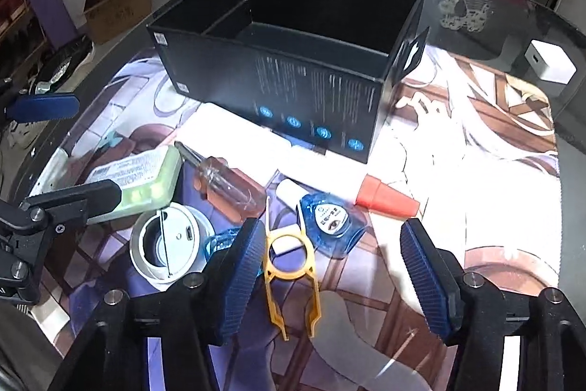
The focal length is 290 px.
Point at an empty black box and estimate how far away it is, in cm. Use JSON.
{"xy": [291, 62], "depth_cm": 14.1}
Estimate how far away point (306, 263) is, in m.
0.145
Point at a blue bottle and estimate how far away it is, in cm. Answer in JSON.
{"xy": [331, 220], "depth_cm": 14.9}
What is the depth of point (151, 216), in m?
0.147
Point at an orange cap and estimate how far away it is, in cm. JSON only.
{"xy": [385, 196], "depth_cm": 15.8}
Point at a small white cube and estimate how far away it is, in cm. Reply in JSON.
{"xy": [549, 67], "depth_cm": 23.8}
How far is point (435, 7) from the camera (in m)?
0.318
